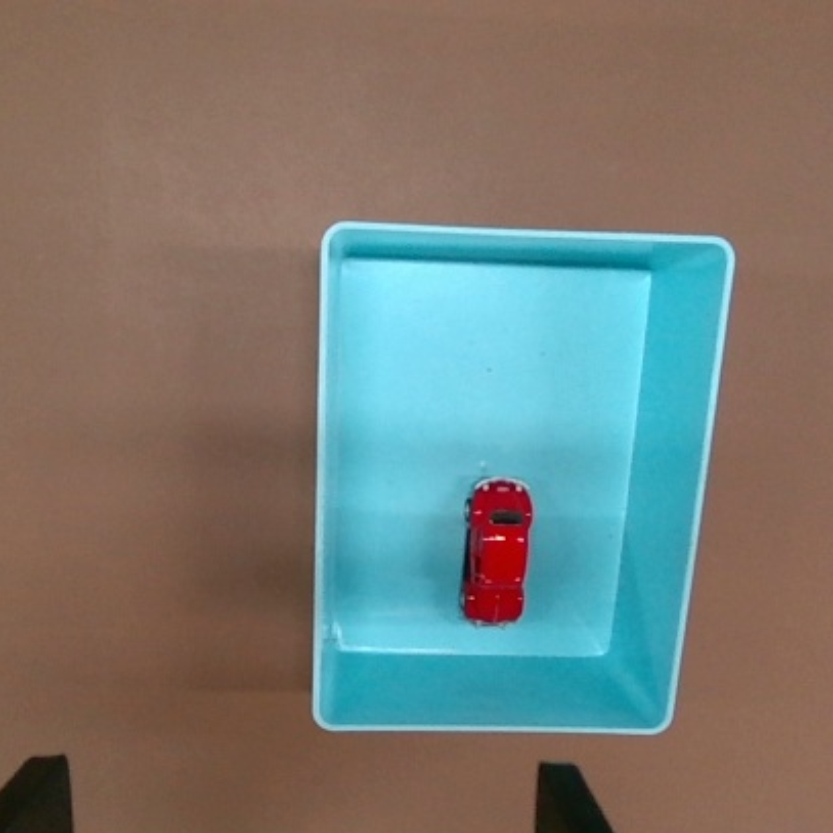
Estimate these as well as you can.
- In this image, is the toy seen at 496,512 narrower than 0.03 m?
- No
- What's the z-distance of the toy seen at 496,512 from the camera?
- 0.56 m
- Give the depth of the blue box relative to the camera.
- 0.57 m
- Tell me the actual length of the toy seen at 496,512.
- 0.11 m
